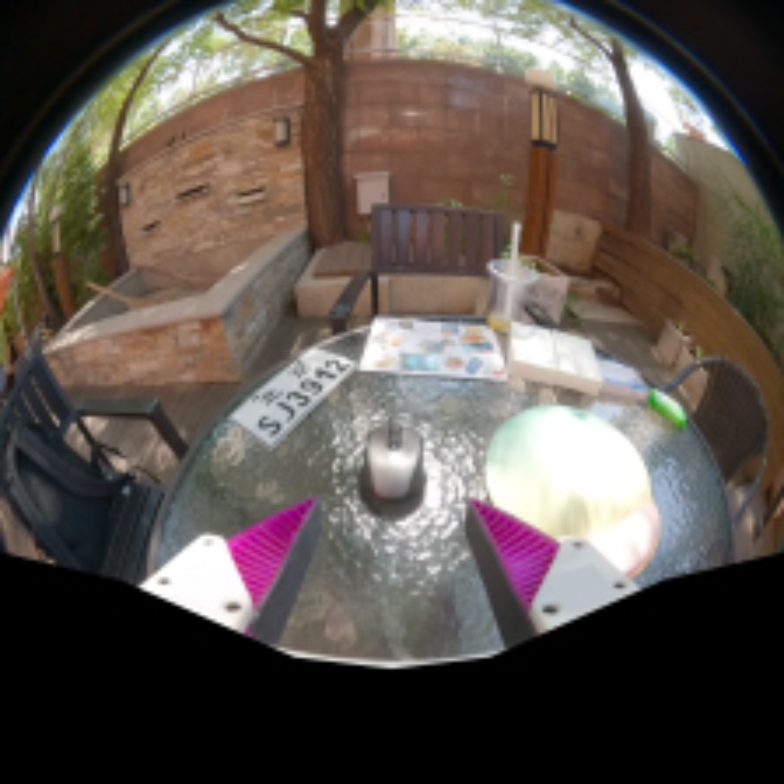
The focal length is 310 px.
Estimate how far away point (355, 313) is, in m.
2.156
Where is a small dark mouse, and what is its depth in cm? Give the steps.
Position in the image: (393, 470)
Edge pixels: (365, 467), (421, 467)
Apparent size = 421 − 365 = 56 px
Real size ≈ 5.0 cm
Distance from the camera = focal length × real size / apparent size = 310 × 5.0 / 56 = 27.7 cm
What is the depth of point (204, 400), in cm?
144.8
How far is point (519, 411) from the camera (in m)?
0.364
